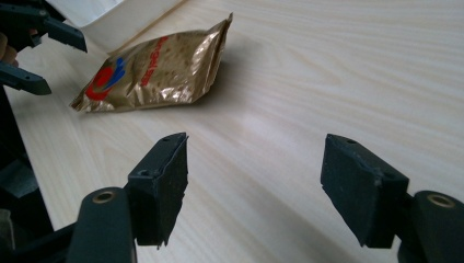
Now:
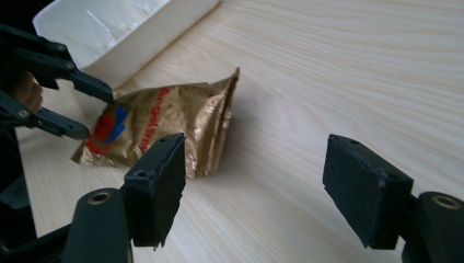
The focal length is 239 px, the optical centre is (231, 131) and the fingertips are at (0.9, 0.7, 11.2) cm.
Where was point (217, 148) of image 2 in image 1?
[212, 72]
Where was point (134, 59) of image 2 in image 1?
[131, 24]
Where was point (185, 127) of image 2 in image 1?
[183, 64]
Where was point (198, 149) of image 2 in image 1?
[195, 78]
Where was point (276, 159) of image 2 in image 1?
[265, 87]
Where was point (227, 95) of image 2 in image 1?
[221, 33]
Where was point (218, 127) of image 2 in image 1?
[213, 56]
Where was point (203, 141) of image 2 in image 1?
[200, 71]
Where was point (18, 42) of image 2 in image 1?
out of view
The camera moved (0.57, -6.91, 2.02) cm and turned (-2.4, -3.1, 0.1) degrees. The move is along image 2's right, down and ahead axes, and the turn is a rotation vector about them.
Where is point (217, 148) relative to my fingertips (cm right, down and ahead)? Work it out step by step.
Same point in image 1: (212, 72)
Lens distortion: small
Corrected for the turn = (212, 72) rotated by (2.4, 3.1, -0.1) degrees = (225, 61)
Disparity in y = 61 - 148 = -87 px
Pixels from centre = 61 - 131 = -70 px
Depth = (focal length * move down - pixels from centre * move ahead) / disparity = (239 * (-6.91) - (-70) * 2.02) / (-87) = (-1651.49 - (-141.4)) / (-87) = -1510.09 / (-87) = 17.4 cm
Right of the camera = (x - centre x) * depth / focal length = (217 - 231) * 17.4 / 239 = -1.0 cm
Down from the camera = (y - centre y) * depth / focal length = (148 - 131) * 17.4 / 239 = 1.2 cm
From the fingertips = (right, down, depth) - fingertips = (-1.0, 1.2, 17.4) - (0.9, 0.7, 11.2) = (-1.9, 0.5, 6.2) cm
Between the fingers? no
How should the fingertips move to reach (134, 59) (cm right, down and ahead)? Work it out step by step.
Same point in image 1: (131, 24)
Lens distortion: small
Corrected for the turn = (131, 24) rotated by (2.4, 3.1, -0.1) degrees = (144, 14)
Disparity in y = 14 - 59 = -45 px
Pixels from centre = 14 - 131 = -117 px
Depth = (focal length * move down - pixels from centre * move ahead) / disparity = (239 * (-6.91) - (-117) * 2.02) / (-45) = (-1651.49 - (-236.34)) / (-45) = -1415.15 / (-45) = 31.4 cm
Right of the camera: about -12.9 cm
Down from the camera: about -9.4 cm
From the fingertips = (right, down, depth) - fingertips = (-12.9, -9.4, 31.4) - (0.9, 0.7, 11.2) = (-13.8, -10.1, 20.2) cm
Between the fingers? no
